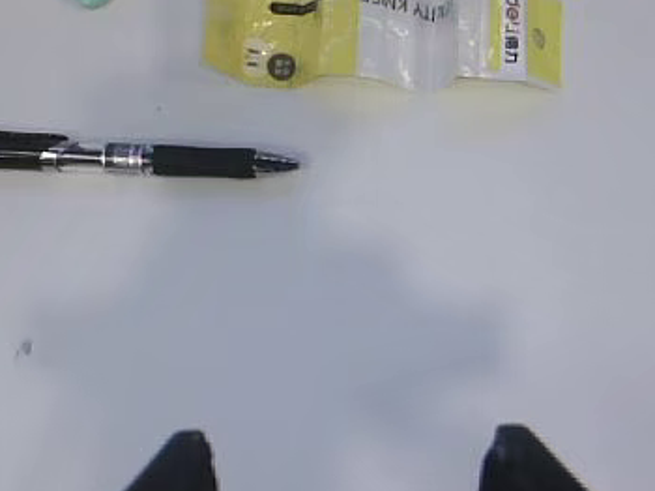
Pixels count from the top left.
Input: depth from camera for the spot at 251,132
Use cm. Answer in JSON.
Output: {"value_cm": 35}
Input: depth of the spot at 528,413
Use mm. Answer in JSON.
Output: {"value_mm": 323}
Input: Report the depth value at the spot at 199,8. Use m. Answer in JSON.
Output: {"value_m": 0.36}
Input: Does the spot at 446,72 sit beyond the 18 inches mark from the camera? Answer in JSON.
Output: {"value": false}
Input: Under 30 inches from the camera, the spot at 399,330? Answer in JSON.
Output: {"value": true}
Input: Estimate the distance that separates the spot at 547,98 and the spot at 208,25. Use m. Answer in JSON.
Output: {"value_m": 0.13}
